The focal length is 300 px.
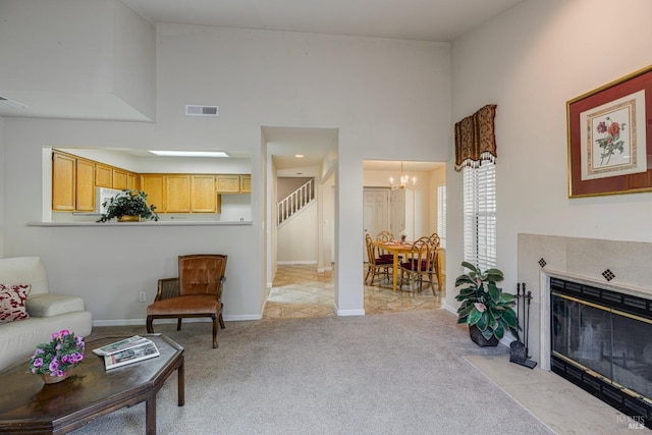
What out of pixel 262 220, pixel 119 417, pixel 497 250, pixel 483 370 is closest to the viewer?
pixel 119 417

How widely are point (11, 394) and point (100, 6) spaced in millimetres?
3228

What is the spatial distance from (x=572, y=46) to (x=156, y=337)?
13.3ft

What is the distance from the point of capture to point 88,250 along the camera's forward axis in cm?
364

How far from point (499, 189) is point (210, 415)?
335 centimetres

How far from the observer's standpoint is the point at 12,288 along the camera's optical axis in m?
2.71

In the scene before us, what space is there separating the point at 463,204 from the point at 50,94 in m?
4.62

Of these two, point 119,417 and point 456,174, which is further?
point 456,174

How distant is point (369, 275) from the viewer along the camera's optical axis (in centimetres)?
631

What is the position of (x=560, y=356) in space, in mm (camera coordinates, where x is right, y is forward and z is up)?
(2004, 2580, -1182)

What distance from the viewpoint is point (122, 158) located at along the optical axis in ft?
17.7

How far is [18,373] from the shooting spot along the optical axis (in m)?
1.82

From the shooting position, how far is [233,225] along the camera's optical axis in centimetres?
385

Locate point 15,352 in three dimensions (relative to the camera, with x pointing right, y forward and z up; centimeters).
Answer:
(-247, 240, -108)

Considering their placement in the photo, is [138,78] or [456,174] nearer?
[138,78]

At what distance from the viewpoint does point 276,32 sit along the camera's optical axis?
12.6 ft

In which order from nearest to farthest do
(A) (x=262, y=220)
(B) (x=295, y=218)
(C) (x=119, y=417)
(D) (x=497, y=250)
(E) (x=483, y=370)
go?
1. (C) (x=119, y=417)
2. (E) (x=483, y=370)
3. (D) (x=497, y=250)
4. (A) (x=262, y=220)
5. (B) (x=295, y=218)

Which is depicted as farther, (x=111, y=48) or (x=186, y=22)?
(x=186, y=22)

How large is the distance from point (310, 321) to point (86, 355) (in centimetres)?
232

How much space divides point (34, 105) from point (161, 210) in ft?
9.33

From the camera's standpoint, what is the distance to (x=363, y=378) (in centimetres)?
248

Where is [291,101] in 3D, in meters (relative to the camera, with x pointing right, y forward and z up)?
(-0.44, 3.91, 1.50)

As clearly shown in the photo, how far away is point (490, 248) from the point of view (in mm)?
3443
